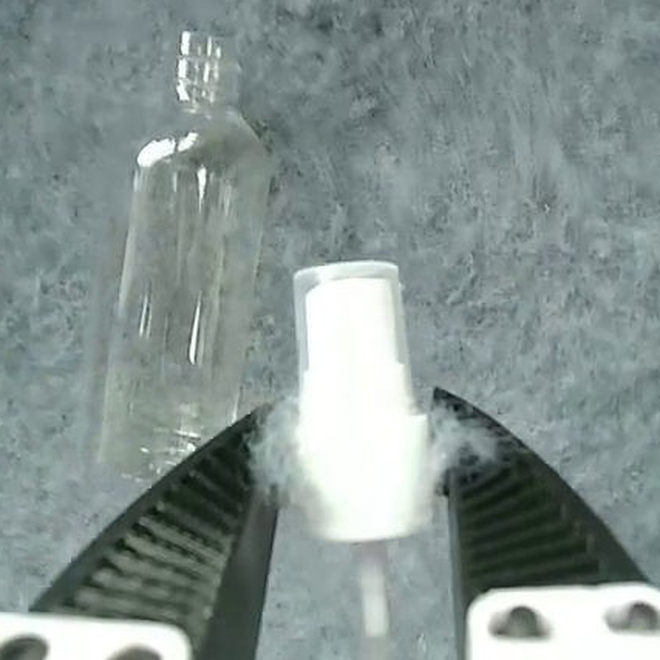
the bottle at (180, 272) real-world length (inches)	5
